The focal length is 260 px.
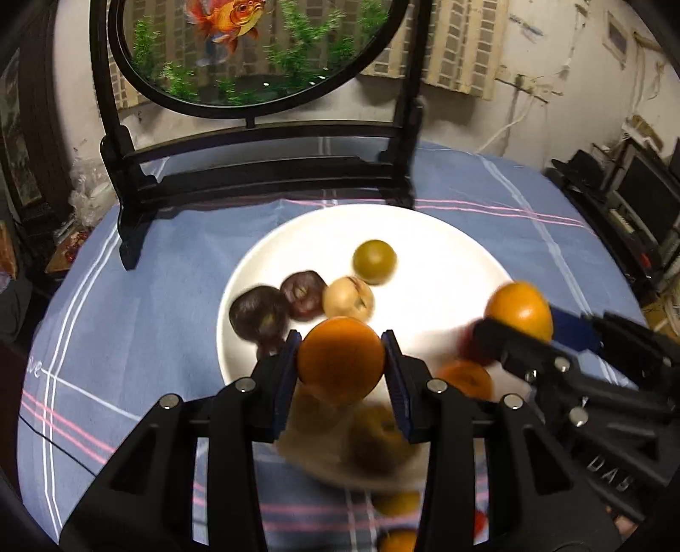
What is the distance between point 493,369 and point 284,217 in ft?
0.86

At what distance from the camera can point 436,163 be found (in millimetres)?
393

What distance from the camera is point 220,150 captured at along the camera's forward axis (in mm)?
398

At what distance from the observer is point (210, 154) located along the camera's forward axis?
1.284 ft

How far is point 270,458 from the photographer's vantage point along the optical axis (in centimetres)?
13.9

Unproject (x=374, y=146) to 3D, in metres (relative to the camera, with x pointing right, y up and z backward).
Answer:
(0.062, 0.219, -0.427)

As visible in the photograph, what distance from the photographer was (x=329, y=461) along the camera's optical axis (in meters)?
0.12

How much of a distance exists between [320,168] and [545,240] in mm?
325

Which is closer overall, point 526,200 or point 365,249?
point 365,249

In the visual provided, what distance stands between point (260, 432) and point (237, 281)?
154mm

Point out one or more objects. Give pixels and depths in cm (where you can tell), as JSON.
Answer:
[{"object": "round goldfish screen", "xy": [255, 51]}, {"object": "white plate", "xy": [446, 238], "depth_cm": 25.2}]

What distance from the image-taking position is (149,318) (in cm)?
19.5

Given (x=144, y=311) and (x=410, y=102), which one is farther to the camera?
(x=410, y=102)

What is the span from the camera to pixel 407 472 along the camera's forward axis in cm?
11.5

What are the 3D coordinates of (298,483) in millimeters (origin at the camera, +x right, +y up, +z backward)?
(-27, -142, -128)

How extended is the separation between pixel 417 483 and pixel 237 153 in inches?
19.05

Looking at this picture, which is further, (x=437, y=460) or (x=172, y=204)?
(x=172, y=204)

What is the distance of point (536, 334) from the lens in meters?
0.09
